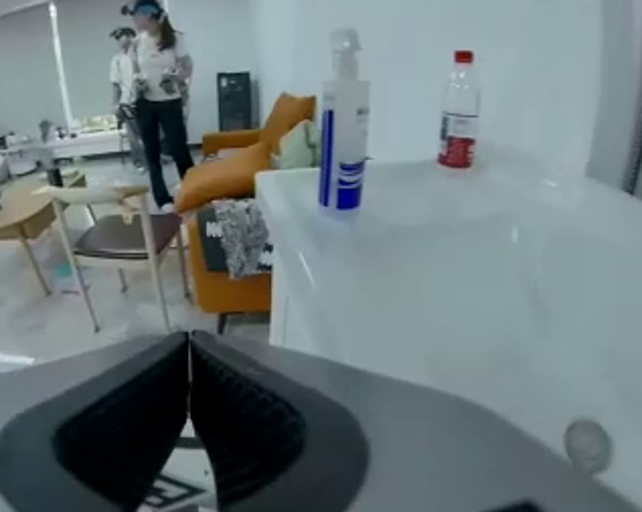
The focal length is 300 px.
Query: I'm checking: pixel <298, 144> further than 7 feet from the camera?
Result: no
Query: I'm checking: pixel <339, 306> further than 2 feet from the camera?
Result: no
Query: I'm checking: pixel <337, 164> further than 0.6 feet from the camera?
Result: yes
